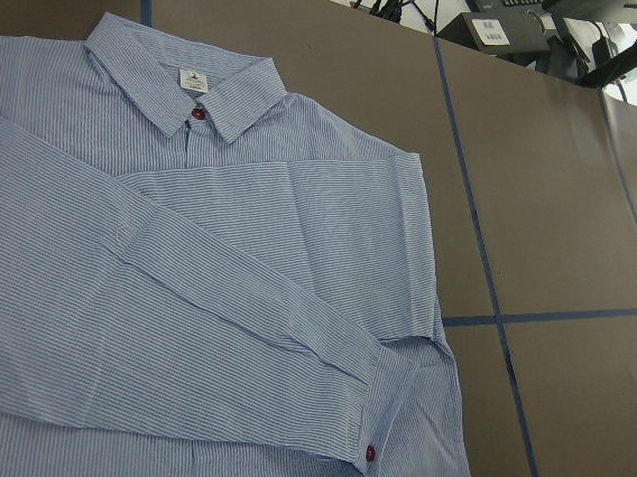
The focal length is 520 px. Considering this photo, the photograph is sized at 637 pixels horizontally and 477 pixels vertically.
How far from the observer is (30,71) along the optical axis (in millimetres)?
416

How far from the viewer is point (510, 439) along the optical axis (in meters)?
0.567

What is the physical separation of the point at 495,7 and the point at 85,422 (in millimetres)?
1026

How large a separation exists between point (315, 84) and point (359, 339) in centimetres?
28.7

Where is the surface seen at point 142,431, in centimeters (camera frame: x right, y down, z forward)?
(-12.6, 13.9, 37.2)

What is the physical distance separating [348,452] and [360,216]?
0.235 meters

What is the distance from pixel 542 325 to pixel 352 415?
327 mm

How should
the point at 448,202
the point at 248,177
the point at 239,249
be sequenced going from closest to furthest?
1. the point at 239,249
2. the point at 248,177
3. the point at 448,202

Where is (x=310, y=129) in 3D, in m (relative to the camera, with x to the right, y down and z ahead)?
(-0.009, -0.117, 0.557)

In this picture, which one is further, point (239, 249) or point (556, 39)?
point (556, 39)

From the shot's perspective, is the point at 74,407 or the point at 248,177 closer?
the point at 74,407

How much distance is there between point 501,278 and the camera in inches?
25.39

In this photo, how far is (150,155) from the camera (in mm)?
448

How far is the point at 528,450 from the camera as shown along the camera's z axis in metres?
0.576

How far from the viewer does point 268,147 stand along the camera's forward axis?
0.519 m

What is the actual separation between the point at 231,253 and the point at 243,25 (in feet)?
0.858

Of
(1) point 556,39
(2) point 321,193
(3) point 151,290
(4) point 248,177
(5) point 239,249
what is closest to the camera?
(3) point 151,290

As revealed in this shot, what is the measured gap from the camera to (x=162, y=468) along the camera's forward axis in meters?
0.373

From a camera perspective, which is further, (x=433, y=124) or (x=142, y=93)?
(x=433, y=124)

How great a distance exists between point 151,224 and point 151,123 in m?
0.098

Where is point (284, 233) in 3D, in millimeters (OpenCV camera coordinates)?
(-32, -5, 494)

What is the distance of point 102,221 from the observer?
0.403 metres

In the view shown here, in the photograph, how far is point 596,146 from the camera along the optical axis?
2.916 feet
